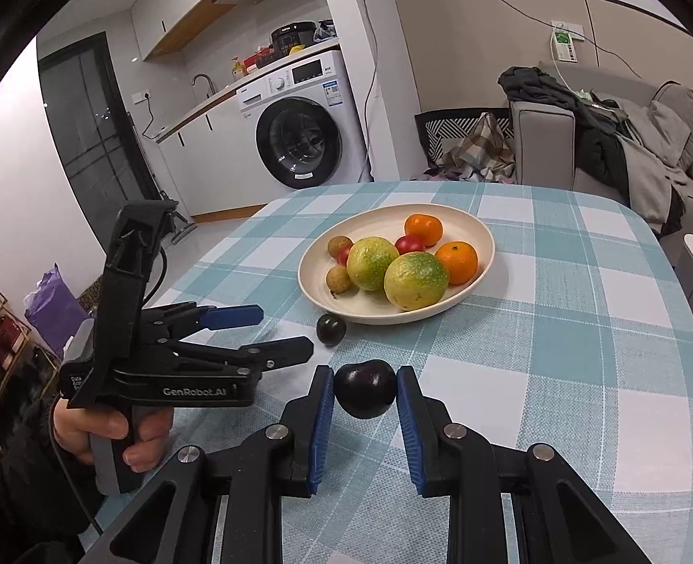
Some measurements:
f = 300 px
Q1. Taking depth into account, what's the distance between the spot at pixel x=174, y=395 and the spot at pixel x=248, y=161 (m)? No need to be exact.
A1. I'd say 1.86 m.

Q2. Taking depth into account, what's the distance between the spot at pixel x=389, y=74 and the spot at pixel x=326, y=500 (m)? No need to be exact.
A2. I'd say 1.53 m.

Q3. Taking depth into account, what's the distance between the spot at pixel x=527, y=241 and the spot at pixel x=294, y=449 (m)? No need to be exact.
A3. I'd say 0.34 m.

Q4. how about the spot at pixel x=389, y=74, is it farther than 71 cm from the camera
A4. Yes

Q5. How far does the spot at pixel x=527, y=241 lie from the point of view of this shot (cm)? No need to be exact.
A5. Depth: 30 cm.

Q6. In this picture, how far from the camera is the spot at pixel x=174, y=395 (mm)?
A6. Roughly 127 mm.

